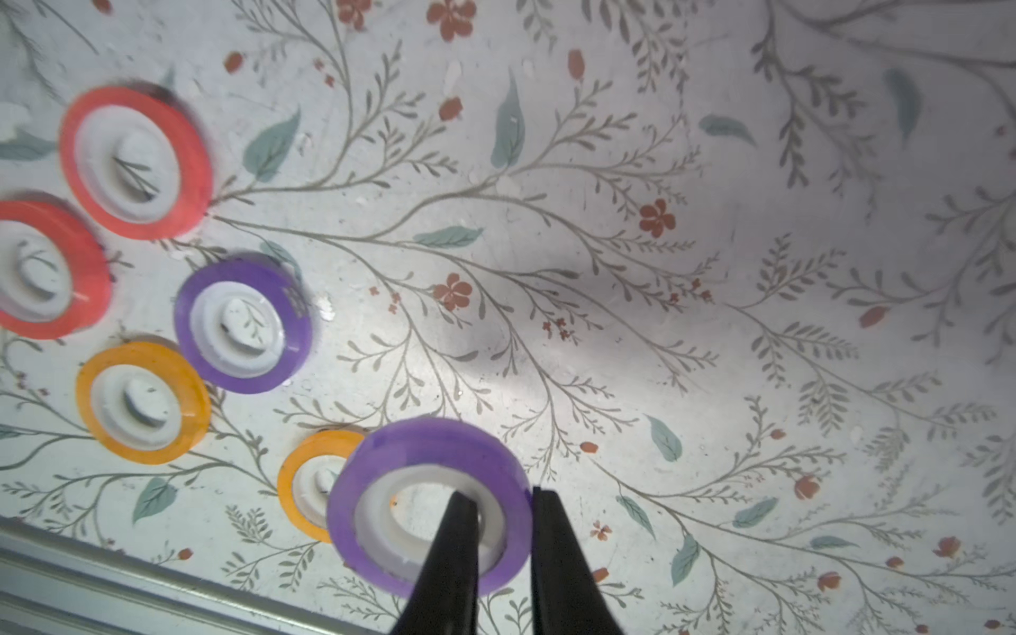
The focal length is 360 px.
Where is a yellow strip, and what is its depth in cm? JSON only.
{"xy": [150, 355], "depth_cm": 15.8}
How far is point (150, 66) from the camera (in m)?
0.137
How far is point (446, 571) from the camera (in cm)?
6.7
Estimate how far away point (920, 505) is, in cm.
17.3
